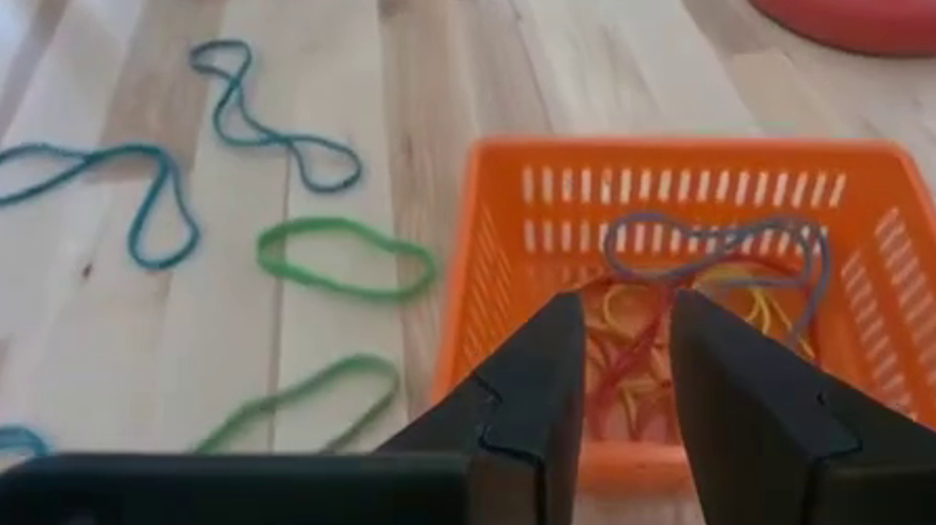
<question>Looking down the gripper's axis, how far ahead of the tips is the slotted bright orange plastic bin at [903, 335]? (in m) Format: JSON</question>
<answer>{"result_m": 0.097}</answer>
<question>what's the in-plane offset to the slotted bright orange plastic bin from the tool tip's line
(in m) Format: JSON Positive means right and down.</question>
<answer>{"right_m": 0.100, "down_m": 0.063}</answer>
